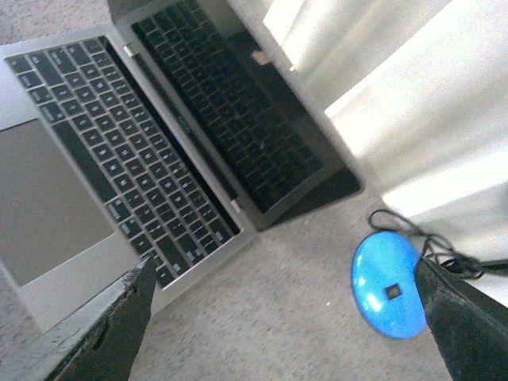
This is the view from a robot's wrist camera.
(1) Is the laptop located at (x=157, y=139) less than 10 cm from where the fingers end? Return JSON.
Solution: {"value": false}
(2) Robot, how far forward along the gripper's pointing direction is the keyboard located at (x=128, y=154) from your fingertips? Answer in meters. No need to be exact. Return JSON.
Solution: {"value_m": 0.23}
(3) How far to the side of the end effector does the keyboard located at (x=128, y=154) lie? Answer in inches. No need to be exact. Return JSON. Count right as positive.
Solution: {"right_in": -6}
